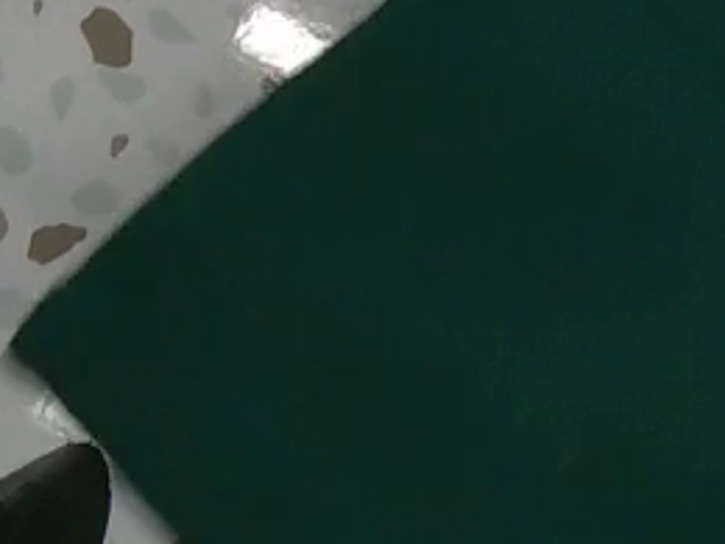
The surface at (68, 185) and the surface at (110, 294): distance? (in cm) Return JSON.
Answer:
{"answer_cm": 3.9}
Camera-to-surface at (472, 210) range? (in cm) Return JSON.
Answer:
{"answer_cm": 37.1}
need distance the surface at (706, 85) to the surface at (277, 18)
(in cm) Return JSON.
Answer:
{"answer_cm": 14.9}
